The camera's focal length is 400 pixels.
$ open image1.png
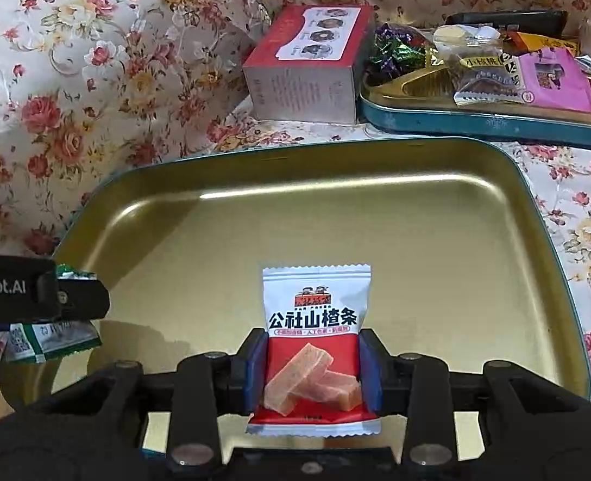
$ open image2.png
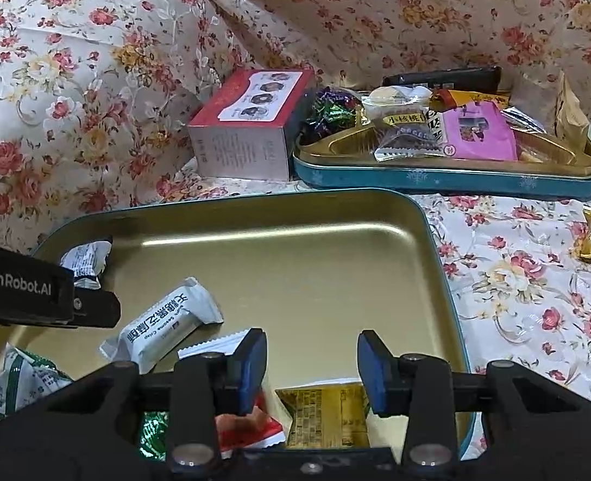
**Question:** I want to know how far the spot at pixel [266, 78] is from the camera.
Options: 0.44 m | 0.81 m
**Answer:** 0.44 m

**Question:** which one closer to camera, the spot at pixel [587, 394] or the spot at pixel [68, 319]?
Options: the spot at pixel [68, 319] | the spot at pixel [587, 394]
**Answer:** the spot at pixel [68, 319]

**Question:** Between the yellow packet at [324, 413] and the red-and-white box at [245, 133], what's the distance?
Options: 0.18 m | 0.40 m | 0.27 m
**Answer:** 0.27 m

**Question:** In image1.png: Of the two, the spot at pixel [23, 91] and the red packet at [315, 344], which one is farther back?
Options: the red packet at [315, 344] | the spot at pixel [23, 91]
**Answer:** the spot at pixel [23, 91]

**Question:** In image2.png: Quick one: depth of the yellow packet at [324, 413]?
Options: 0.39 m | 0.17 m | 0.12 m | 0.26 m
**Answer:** 0.17 m

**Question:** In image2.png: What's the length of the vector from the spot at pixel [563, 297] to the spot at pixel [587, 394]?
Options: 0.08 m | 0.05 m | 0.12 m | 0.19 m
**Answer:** 0.08 m

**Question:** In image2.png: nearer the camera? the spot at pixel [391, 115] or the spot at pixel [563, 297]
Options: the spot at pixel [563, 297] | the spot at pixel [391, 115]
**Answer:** the spot at pixel [563, 297]

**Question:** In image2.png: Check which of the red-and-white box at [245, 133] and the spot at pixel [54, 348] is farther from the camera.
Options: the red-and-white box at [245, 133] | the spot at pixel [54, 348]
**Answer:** the red-and-white box at [245, 133]

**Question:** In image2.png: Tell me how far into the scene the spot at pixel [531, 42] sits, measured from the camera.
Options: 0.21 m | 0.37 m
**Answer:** 0.37 m

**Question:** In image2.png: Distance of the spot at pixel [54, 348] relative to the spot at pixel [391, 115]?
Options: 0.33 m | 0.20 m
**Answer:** 0.33 m

